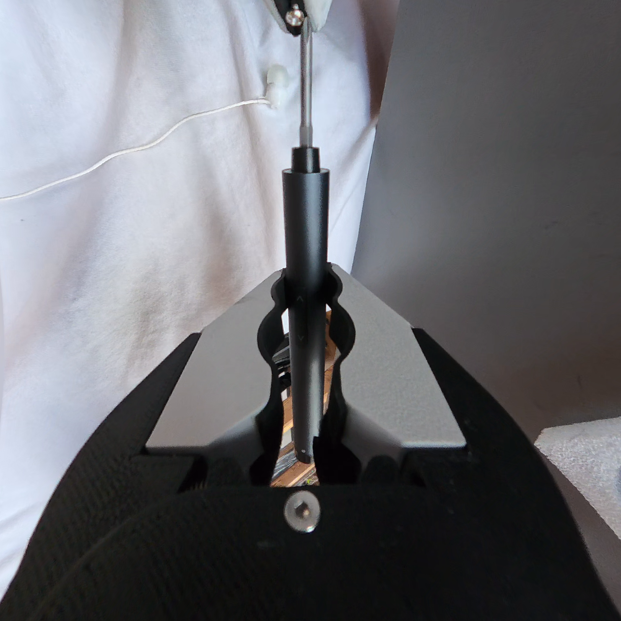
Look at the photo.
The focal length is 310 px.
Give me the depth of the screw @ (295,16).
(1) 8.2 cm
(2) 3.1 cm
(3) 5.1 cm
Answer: 1
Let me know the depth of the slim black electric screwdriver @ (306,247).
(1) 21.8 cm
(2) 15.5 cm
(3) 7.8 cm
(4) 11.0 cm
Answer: 4
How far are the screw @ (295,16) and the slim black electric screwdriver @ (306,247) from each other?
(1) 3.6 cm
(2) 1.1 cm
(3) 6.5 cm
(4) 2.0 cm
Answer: 3
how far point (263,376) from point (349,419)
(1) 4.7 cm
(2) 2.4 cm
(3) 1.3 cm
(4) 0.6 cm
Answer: 2
